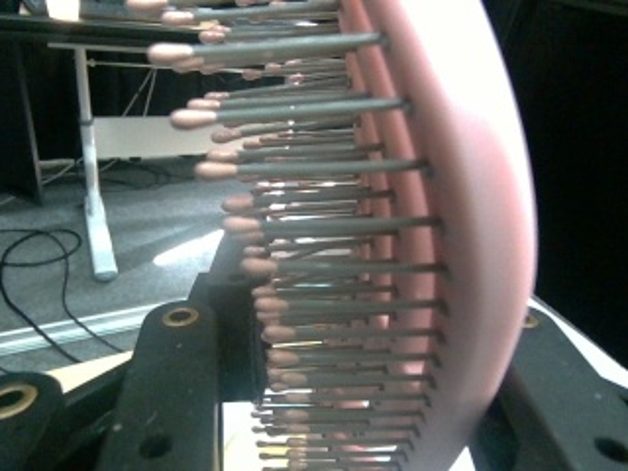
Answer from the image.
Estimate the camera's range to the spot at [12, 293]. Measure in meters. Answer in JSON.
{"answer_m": 1.195}
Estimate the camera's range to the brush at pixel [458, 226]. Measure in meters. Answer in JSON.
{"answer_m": 0.053}
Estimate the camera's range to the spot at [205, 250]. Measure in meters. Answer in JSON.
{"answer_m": 1.551}
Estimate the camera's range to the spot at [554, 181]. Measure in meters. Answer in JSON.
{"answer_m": 1.162}
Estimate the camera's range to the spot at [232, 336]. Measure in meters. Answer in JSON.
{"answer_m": 0.083}
